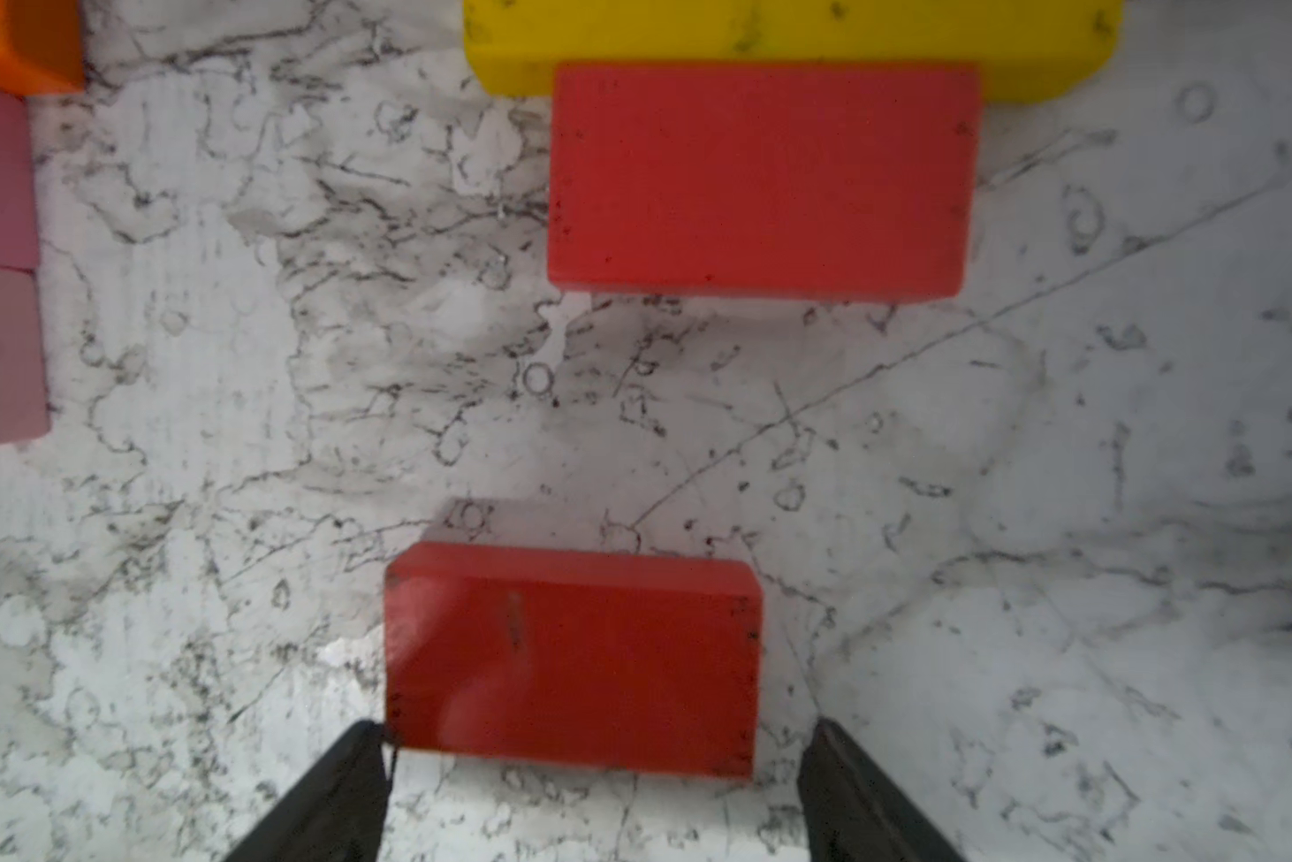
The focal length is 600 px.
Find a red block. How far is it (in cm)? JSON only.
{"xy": [551, 655], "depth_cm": 9.4}
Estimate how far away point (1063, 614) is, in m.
0.102
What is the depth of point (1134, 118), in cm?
9.5
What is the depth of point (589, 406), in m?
0.107
